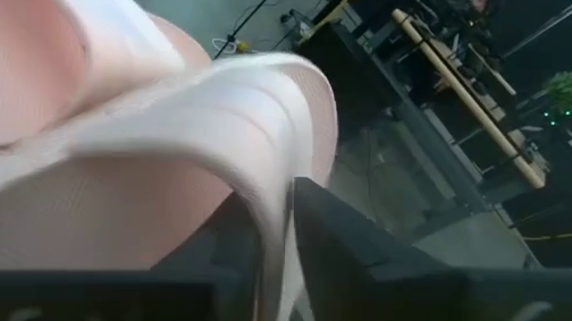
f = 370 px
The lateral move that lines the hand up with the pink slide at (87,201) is 6 centimetres to the left.
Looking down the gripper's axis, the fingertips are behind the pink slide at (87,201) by 1 centimetre.
